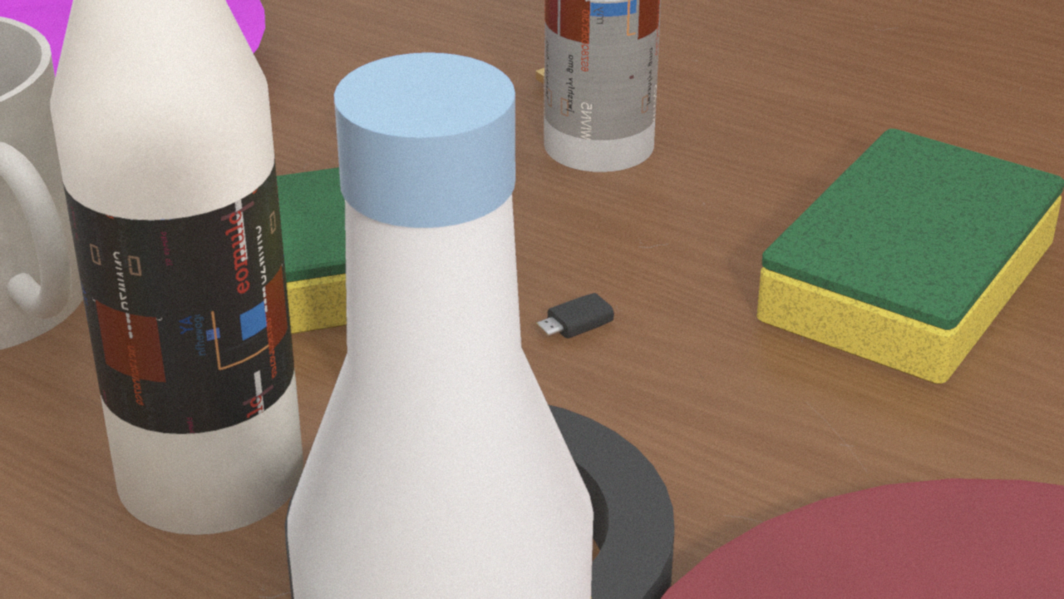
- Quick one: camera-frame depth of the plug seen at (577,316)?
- 63 cm.
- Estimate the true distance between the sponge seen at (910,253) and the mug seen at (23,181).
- 31 cm.
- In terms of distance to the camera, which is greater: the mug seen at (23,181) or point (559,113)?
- Point (559,113).
